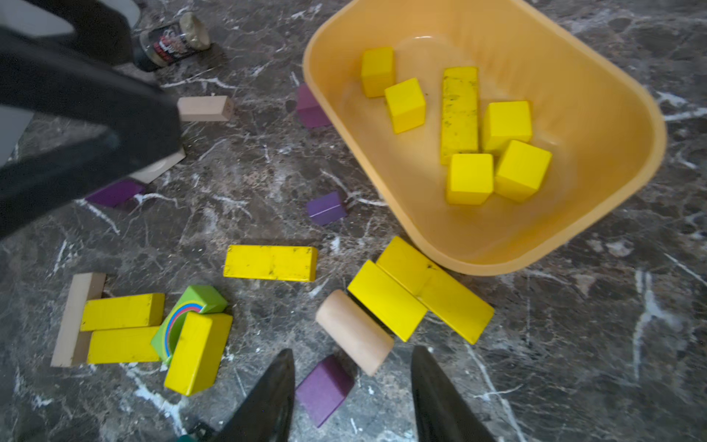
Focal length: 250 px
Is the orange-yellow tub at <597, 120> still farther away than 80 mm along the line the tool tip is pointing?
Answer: yes
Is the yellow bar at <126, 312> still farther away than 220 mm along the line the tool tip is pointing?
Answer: no
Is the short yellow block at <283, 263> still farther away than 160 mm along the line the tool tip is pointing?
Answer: no
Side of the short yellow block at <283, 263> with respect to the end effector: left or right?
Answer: left
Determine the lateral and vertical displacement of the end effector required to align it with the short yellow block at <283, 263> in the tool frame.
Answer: 6.5 cm to the left and 4.9 cm down
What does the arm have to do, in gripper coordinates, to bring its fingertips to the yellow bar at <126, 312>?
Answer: 23.3 cm to the left, 10.6 cm down and 12.3 cm forward
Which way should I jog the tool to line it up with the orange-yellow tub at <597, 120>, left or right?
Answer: right
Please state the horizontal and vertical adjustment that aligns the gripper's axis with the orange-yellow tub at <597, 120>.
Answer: 17.3 cm to the right and 6.8 cm up
